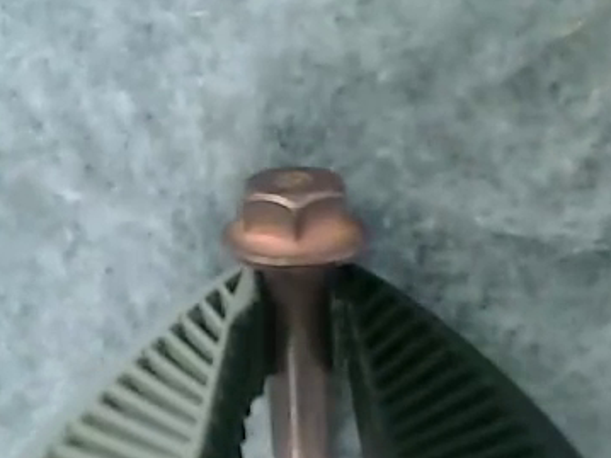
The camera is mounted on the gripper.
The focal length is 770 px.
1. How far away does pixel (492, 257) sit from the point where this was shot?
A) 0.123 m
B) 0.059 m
A) 0.123 m
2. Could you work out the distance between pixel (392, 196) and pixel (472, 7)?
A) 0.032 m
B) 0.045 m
A) 0.032 m
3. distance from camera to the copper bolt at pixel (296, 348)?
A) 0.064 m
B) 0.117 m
B) 0.117 m
